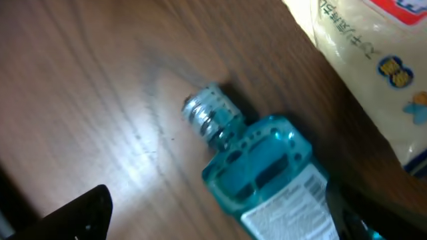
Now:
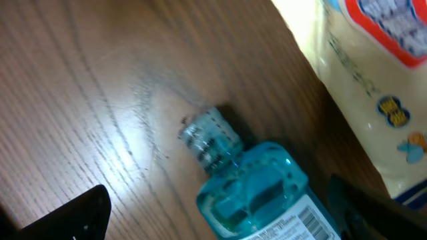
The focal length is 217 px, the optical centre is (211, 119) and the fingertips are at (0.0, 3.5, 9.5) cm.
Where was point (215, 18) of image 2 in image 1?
[212, 1]
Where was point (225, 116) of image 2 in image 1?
[226, 93]
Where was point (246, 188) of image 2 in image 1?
[250, 159]
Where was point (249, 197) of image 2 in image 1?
[253, 169]
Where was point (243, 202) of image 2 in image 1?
[247, 173]
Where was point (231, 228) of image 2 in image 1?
[237, 201]
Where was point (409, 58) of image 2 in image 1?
[407, 15]
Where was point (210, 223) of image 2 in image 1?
[217, 197]
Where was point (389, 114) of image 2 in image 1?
[391, 75]
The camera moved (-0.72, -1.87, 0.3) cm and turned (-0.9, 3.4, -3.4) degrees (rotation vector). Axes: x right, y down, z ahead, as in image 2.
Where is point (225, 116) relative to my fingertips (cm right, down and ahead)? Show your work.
Same point in image 1: (226, 93)
Lens distortion: small
With the camera's turn undone = (226, 93) rotated by (0.9, -3.4, 3.4) degrees = (215, 90)
Shift in y = 90 − 116 = -26 px
Pixels from centre = 90 − 119 = -29 px
Depth = (focal length × move down − pixels from centre × move ahead) ÷ shift = (217 × (-1.87) − (-29) × 0.3) ÷ (-26) = (-405.79 − (-8.7)) ÷ (-26) = -397.09 ÷ (-26) = 15.3 cm
Right of the camera = (x − centre x) × depth ÷ focal length = (225 − 211) × 15.3 ÷ 217 = 1.0 cm
Down from the camera = (y − centre y) × depth ÷ focal length = (116 − 119) × 15.3 ÷ 217 = -0.2 cm
Offset = (right, down, depth) − fingertips = (1.0, -0.2, 15.3) − (0.0, 3.5, 9.5) = (1.0, -3.7, 5.8) cm
Between the fingers? no
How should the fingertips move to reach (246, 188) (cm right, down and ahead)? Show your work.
Same point in image 1: (250, 159)
Lens distortion: small
With the camera's turn undone = (250, 159) rotated by (0.9, -3.4, 3.4) degrees = (234, 157)
Shift in y = 157 − 188 = -31 px
Pixels from centre = 157 − 119 = 38 px
Depth = (focal length × move down − pixels from centre × move ahead) ÷ shift = (217 × (-1.87) − 38 × 0.3) ÷ (-31) = (-405.79 − 11.4) ÷ (-31) = -417.19 ÷ (-31) = 13.5 cm
Right of the camera = (x − centre x) × depth ÷ focal length = (246 − 211) × 13.5 ÷ 217 = 2.2 cm
Down from the camera = (y − centre y) × depth ÷ focal length = (188 − 119) × 13.5 ÷ 217 = 4.3 cm
Offset = (right, down, depth) − fingertips = (2.2, 4.3, 13.5) − (0.0, 3.5, 9.5) = (2.2, 0.8, 4.0) cm
Between the fingers? no
